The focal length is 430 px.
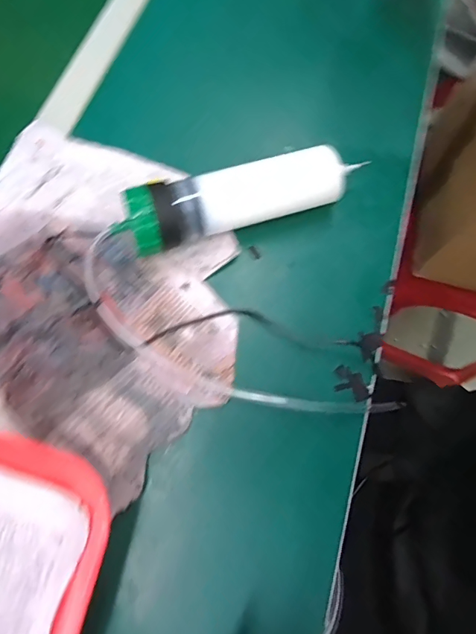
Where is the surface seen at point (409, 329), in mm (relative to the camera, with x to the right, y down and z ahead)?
(430, 20, 1164)

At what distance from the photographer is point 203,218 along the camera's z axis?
35.9 cm

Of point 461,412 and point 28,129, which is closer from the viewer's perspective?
point 28,129

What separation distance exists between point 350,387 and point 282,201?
168 millimetres

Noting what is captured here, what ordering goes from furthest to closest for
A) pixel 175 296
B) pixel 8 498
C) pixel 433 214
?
pixel 433 214
pixel 175 296
pixel 8 498

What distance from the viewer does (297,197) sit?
15.08 inches

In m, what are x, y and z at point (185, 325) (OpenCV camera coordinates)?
(-0.046, 0.005, 0.371)

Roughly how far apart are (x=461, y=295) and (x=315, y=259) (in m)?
0.43

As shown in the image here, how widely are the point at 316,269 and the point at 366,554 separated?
267 millimetres

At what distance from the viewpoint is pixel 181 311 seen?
0.37 m

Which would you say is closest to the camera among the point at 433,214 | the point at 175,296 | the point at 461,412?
the point at 175,296

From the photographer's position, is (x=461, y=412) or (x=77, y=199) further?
(x=461, y=412)

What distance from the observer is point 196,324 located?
37.2 centimetres

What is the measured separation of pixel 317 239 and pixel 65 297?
237 millimetres

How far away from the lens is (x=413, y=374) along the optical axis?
100.4 cm

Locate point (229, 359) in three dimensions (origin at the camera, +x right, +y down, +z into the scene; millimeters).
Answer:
(-9, 32, 365)

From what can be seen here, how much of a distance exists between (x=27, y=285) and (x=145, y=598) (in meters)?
0.25

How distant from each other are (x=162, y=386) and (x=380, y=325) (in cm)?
19.2

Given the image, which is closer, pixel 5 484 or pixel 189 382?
pixel 5 484

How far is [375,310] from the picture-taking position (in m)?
0.39

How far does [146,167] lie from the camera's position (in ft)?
1.33

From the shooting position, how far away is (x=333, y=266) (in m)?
0.41

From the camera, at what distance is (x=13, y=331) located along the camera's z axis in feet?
1.11
